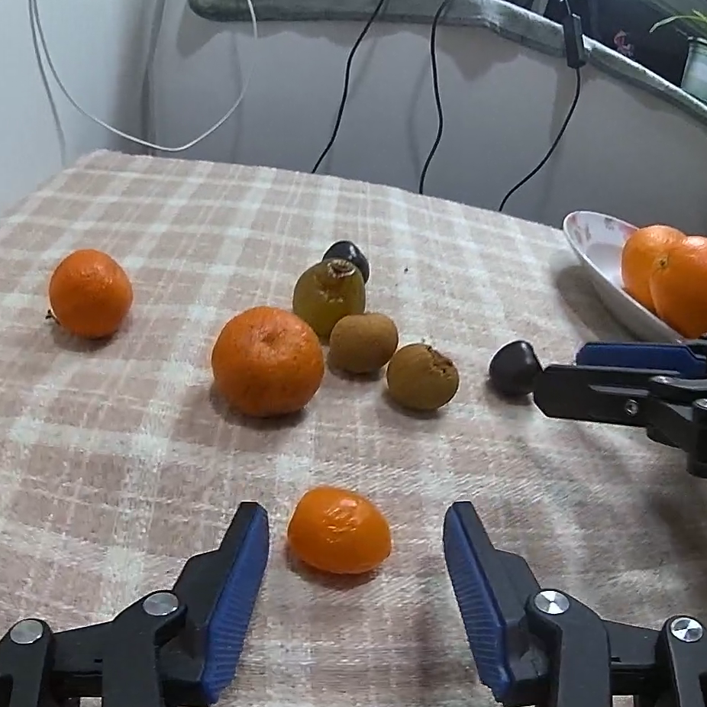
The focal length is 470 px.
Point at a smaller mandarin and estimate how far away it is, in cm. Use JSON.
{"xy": [337, 531], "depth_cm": 11.9}
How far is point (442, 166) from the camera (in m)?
0.503
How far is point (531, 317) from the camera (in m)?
0.251
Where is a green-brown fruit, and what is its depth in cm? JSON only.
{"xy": [363, 342], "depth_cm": 18.2}
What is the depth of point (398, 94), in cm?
43.9
